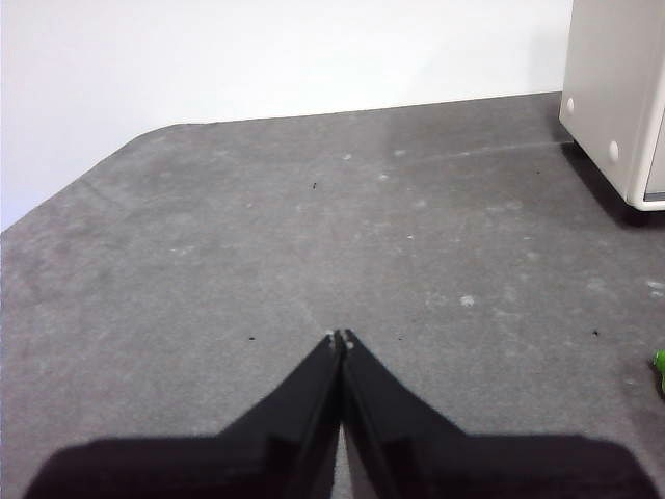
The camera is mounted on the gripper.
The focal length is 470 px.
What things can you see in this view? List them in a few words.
Dark gripper, grey surface, white wall, off-white box-like object, bit of something green
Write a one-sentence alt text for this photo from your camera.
A dark gripper points over a mostly bare, speckled grey surface with a white wall behind it.
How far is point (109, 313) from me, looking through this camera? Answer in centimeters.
Approximately 37.5 cm.
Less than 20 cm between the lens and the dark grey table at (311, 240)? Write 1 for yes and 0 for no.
0
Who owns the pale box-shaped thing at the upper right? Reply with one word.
Unknown
